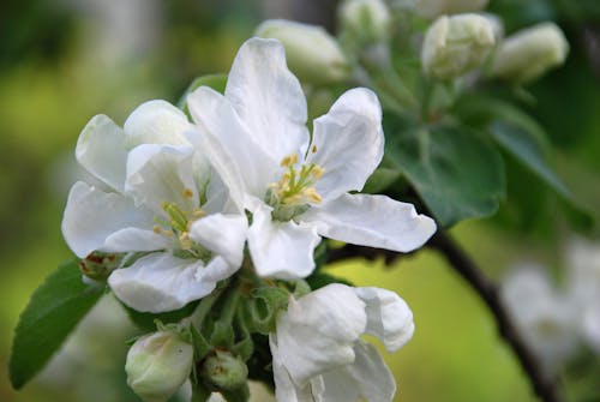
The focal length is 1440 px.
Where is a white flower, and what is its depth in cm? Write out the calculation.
Location: (300, 166)
Edge pixels: (228, 79), (394, 250)
Span in the image = √((394 − 228)² + (250 − 79)²) = 238 px
Real span ≈ 3.6 cm
Depth = focal length × real span / span in the image = 1440 × 3.6 / 238 = 21.8 cm
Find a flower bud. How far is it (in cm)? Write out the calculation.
Location: (309, 51)
Edge pixels: (265, 21), (347, 77)
Span in the image = √((347 − 265)² + (77 − 21)²) = 99 px
Real span ≈ 1.8 cm
Depth = focal length × real span / span in the image = 1440 × 1.8 / 99 = 26.2 cm
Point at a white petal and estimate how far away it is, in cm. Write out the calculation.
Location: (372, 222)
Edge pixels: (304, 214), (435, 231)
Span in the image = √((435 − 304)² + (231 − 214)²) = 132 px
Real span ≈ 2.0 cm
Depth = focal length × real span / span in the image = 1440 × 2.0 / 132 = 21.8 cm
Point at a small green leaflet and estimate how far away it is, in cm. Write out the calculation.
Location: (49, 321)
Edge pixels: (11, 382), (81, 273)
Span in the image = √((81 − 11)² + (382 − 273)²) = 130 px
Real span ≈ 2.2 cm
Depth = focal length × real span / span in the image = 1440 × 2.2 / 130 = 24.4 cm
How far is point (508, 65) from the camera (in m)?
0.279
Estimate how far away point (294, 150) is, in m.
0.222
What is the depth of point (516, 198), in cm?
31.0
